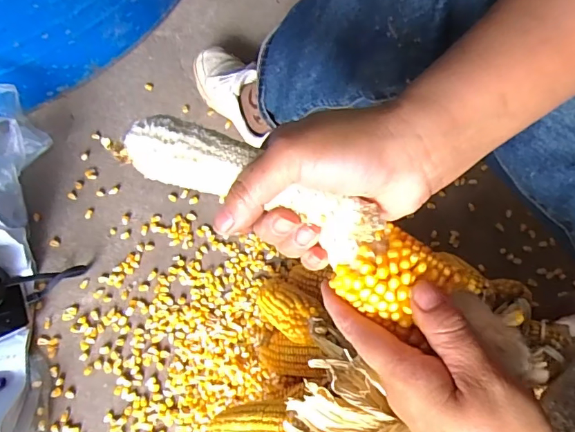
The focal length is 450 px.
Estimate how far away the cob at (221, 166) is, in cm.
24.5
